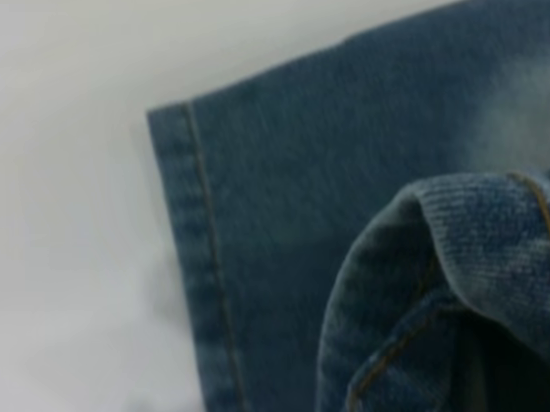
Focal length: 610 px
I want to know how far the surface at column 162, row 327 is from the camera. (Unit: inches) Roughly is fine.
9 in.
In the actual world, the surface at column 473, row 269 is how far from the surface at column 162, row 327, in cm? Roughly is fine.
15 cm.
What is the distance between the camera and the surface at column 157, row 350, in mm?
236 mm.
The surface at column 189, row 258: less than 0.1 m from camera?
No.
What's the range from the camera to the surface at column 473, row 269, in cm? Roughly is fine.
11 cm.
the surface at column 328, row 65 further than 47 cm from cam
No.
